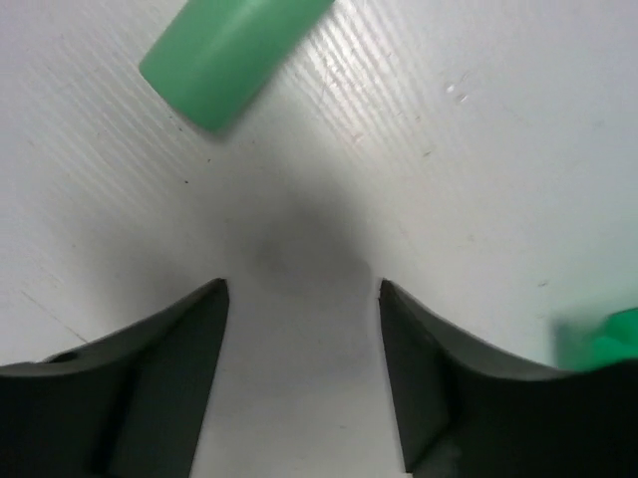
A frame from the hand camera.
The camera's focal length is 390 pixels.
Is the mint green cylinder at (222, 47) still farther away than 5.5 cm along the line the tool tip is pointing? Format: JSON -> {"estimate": false}
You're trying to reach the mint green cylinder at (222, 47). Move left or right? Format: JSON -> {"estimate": "left"}
